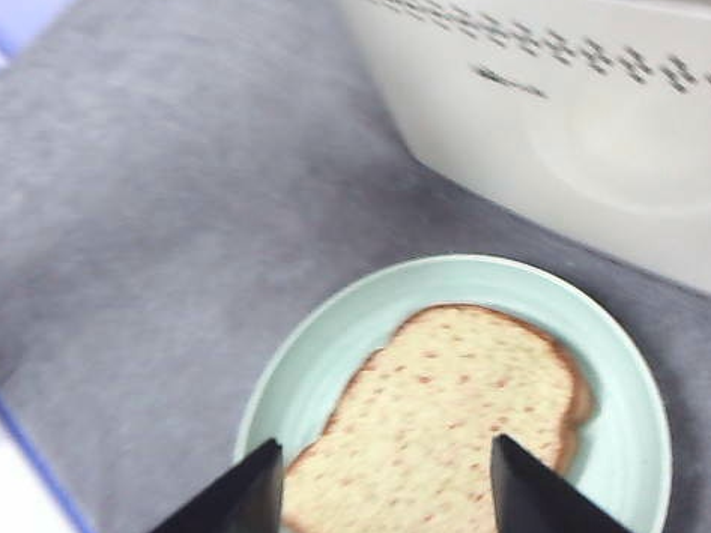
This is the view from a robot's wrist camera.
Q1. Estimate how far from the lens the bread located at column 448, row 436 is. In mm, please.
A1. 306

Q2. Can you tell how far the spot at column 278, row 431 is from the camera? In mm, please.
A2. 357

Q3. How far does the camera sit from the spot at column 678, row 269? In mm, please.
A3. 290

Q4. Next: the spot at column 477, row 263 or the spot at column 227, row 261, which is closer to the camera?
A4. spot at column 477, row 263

